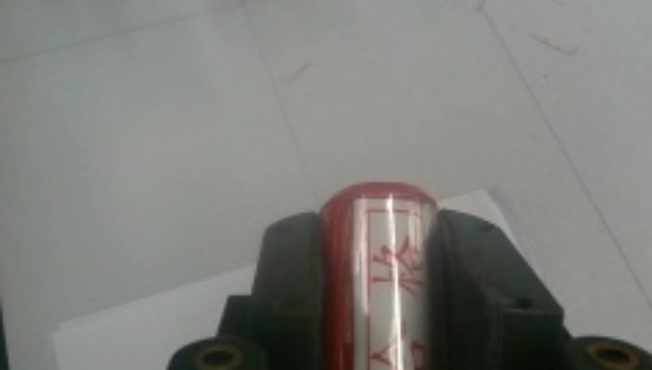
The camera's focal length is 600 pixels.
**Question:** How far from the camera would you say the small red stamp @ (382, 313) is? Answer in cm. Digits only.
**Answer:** 9.2

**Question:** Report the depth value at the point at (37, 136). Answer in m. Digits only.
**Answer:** 0.216

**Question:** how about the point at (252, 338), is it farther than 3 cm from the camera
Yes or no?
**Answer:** yes

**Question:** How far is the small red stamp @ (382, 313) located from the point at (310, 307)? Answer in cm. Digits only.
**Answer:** 1.8

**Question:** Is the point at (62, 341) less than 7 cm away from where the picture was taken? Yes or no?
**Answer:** no

